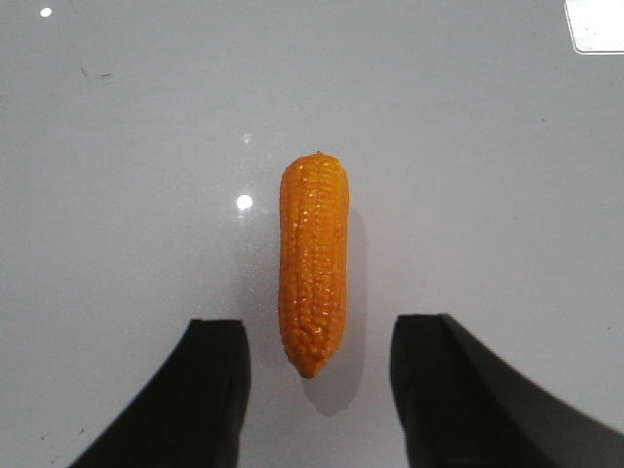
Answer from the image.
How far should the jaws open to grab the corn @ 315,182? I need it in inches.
1.5
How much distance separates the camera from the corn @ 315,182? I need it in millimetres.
289
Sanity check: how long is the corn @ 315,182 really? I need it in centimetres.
13.3
